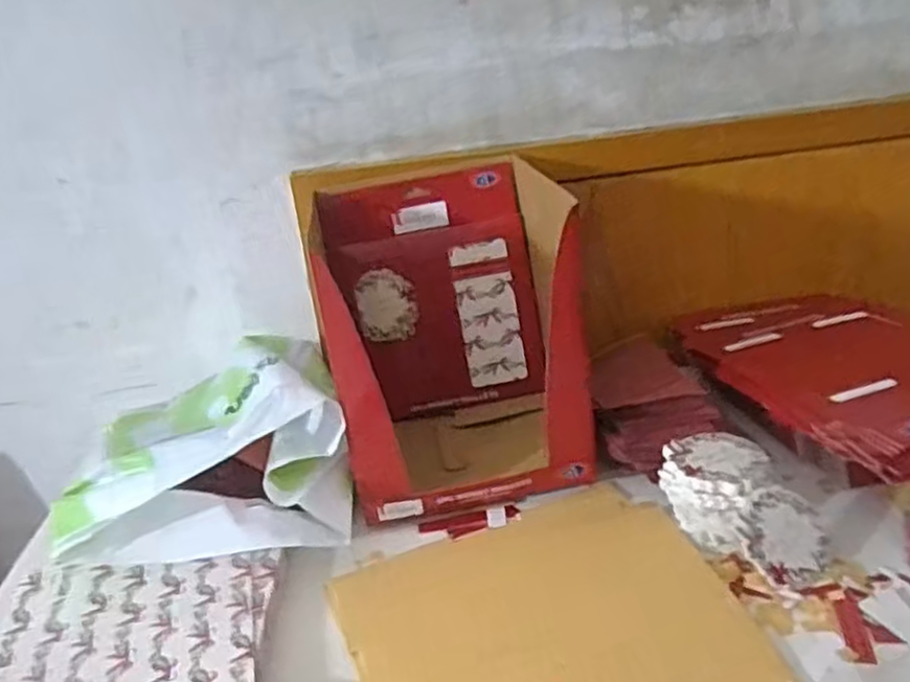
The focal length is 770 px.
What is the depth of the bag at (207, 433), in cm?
67.5
